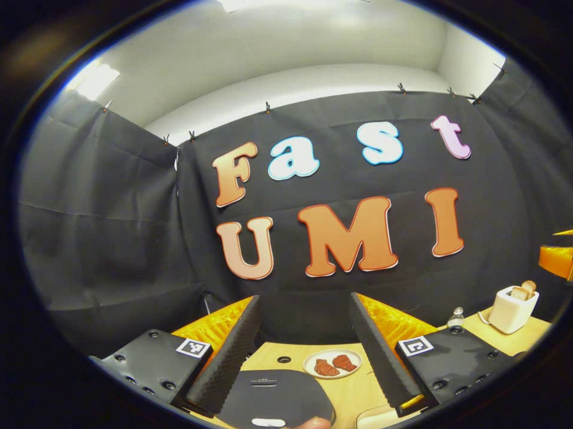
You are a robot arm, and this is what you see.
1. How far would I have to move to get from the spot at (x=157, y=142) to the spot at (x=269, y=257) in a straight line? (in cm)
112
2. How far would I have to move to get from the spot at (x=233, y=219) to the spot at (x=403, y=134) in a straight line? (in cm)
94
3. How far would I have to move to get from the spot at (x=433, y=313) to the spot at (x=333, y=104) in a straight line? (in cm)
124
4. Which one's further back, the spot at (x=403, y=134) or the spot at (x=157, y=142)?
spot at (x=157, y=142)
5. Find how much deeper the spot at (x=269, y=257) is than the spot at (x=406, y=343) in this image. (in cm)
77
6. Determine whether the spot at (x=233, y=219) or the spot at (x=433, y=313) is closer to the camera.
spot at (x=433, y=313)
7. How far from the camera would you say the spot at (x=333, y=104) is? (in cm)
83
